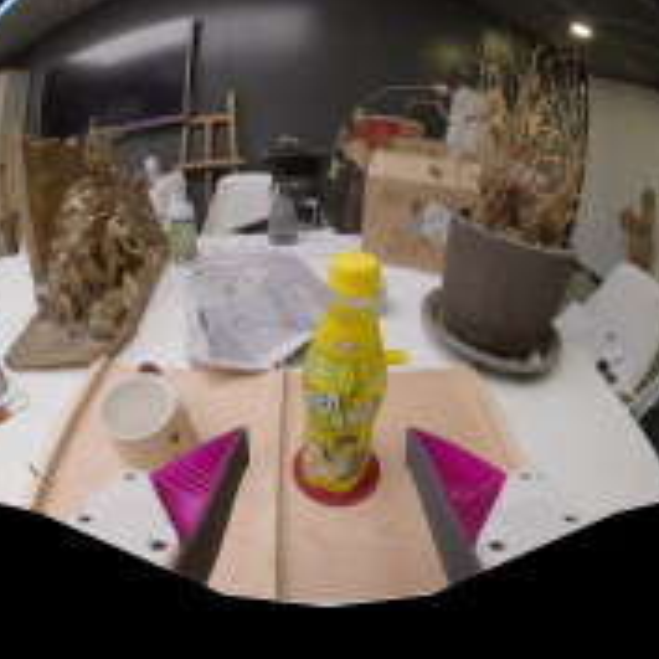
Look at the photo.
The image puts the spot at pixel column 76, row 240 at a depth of 380 millimeters.
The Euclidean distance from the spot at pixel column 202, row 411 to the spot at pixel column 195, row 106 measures 2357 millimeters.
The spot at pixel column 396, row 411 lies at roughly 395 millimeters from the camera.
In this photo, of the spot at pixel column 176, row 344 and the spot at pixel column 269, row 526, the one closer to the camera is the spot at pixel column 269, row 526.
